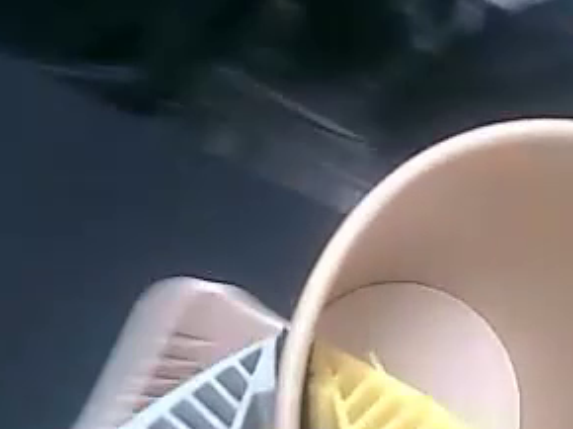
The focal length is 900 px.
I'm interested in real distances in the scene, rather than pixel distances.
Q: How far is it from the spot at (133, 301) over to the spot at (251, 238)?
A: 7 cm
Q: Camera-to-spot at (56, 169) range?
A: 45 cm
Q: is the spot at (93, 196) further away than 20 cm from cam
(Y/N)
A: Y
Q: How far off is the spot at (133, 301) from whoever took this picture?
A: 43 cm
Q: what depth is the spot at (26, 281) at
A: 42 cm
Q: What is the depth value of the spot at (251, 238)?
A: 48 cm
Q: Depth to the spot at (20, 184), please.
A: 44 cm
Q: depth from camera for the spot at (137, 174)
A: 47 cm
